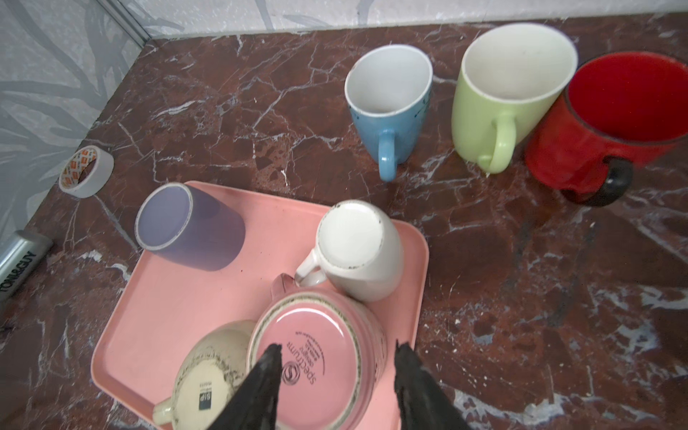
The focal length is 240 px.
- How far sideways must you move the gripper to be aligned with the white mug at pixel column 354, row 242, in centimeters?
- 1.6 cm right.
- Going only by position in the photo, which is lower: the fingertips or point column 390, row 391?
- Point column 390, row 391.
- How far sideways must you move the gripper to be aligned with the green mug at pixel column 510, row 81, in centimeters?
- 18.1 cm right.
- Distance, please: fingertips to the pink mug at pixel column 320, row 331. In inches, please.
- ~2.5 in.
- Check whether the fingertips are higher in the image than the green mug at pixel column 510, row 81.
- No.
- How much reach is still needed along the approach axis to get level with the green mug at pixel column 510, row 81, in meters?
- ~0.213 m.
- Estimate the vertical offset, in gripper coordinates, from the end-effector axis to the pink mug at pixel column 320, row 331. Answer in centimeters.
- 4.4 cm down.
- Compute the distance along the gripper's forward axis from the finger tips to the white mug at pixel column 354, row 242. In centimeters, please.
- ~9.2 cm.
